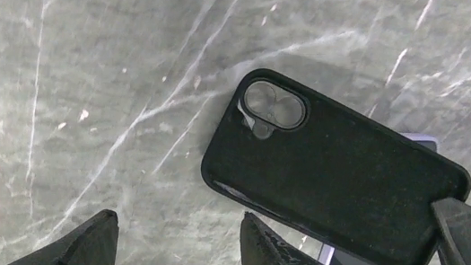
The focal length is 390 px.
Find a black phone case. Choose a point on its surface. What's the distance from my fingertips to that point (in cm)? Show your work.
Where the fingertips would meet: at (177, 217), depth ≈ 14.9 cm
Black phone case: at (338, 178), depth ≈ 24.2 cm
Ahead = object depth - fingertip depth = 24.2 - 14.9 = 9.3 cm
Right of the fingertips ≈ 9.7 cm
Down from the fingertips ≈ -1.4 cm
Straight-line distance = sqrt(ahead^2 + right^2 + down^2) = sqrt(9.3^2 + 9.7^2 + (-1.4)^2) = 13.5 cm
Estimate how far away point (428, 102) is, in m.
0.293
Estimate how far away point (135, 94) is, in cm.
21.8
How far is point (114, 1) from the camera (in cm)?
19.4
